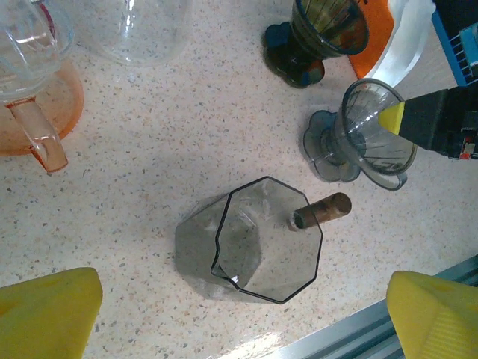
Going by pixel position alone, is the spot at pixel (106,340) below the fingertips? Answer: Yes.
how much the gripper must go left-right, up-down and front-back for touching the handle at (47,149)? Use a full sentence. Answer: The fingertips will meet the handle at (47,149) after a gripper-frame move of 11.9 cm to the left, 1.0 cm up and 9.4 cm forward.
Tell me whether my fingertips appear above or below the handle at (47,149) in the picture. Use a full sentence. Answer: The fingertips appear below the handle at (47,149) in the picture.
